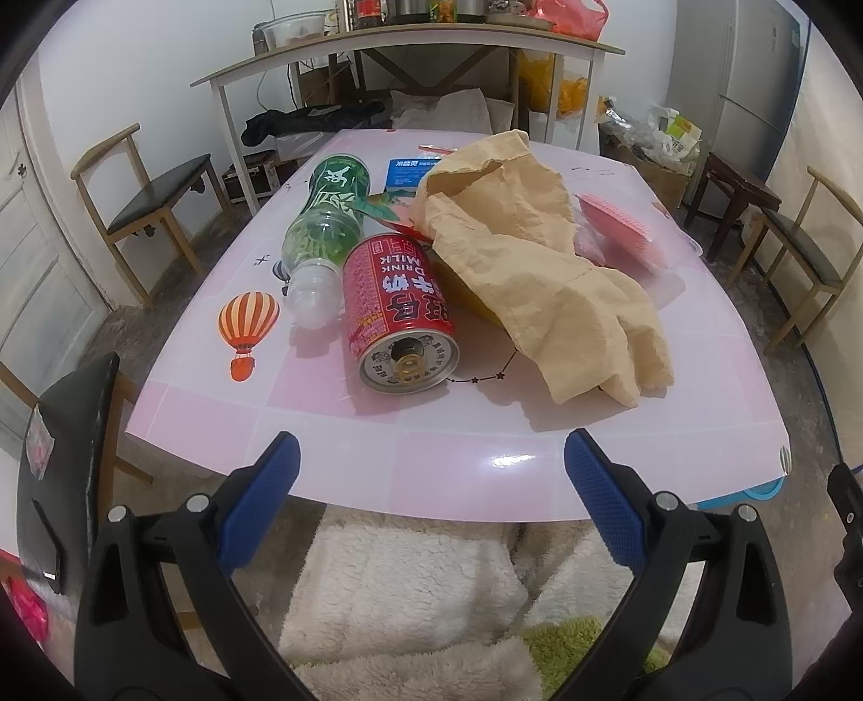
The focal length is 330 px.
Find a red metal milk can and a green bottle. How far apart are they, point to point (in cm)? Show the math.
Red metal milk can: at (399, 310), depth ≈ 16.6 cm
Green bottle: at (324, 221), depth ≈ 23.0 cm
Offset across the image ≈ 10.0 cm
Depth offset = 23.0 - 16.6 = 6.4 cm
Total distance = sqrt(offset across the image^2 + depth offset^2) = sqrt(10.0^2 + 6.4^2) = 11.9 cm
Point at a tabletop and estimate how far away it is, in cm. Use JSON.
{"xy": [475, 459], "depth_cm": 18.0}
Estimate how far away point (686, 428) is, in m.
0.18
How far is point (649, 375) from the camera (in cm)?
18.6
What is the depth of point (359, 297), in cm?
18.2
